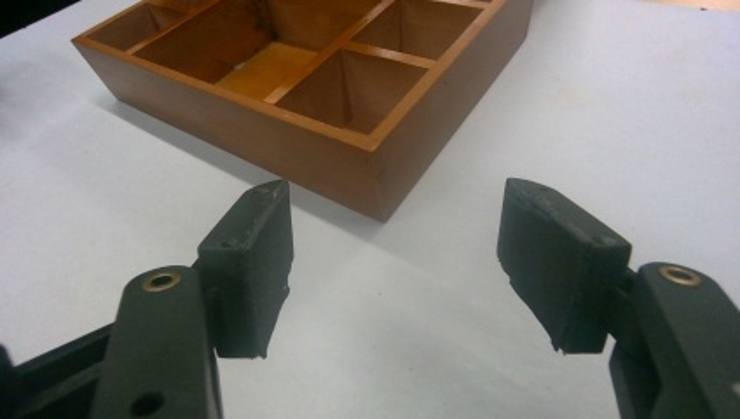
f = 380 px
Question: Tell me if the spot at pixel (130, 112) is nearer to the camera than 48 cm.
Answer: Yes.

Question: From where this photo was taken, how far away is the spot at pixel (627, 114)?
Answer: The depth of the spot at pixel (627, 114) is 22.1 cm.

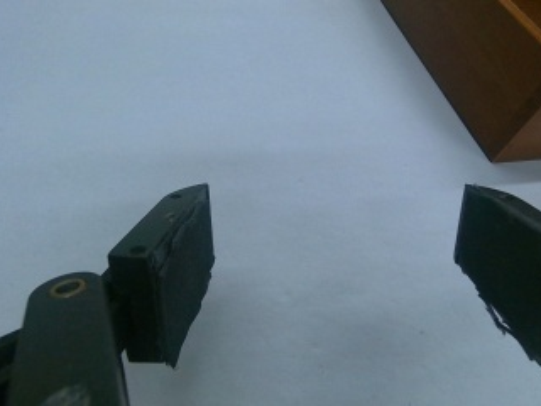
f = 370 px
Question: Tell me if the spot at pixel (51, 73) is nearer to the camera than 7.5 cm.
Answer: No.

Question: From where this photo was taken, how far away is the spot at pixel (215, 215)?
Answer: The depth of the spot at pixel (215, 215) is 13.0 cm.

